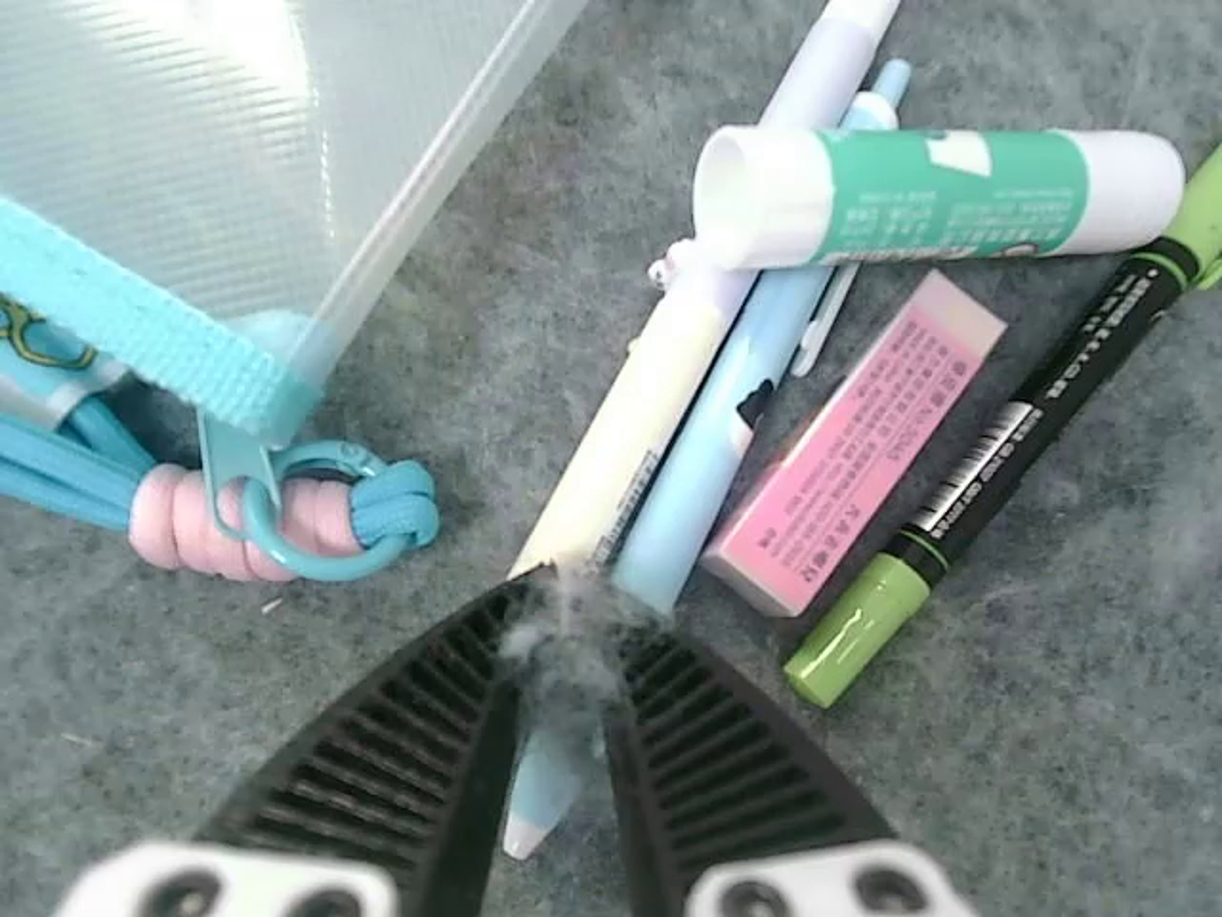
Query: I'd like the real length of the pink eraser, please. [mm] A rough figure will do. Answer in JSON.
Result: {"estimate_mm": 60}
Query: I want to know how far the green marker at (993, 461) is from the light blue pen at (716, 449). [mm] A rough figure will do. Answer in JSON.
Result: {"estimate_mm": 47}
Query: Could you tell me whether the pink eraser would fit into a gap 29 millimeters wide? Answer in JSON.
Result: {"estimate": true}
Query: How wide do my fingers need to spread to hold the glue stick, in mm? A rough figure will do. Answer in JSON.
Result: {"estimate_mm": 19}
Query: Work out how far the green marker is from the camera's viewpoint. [mm] A rough figure will do. Answer in JSON.
Result: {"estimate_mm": 143}
Query: Compute the depth of the glue stick in camera coordinates. [mm] A rough figure will do. Answer in JSON.
Result: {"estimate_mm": 127}
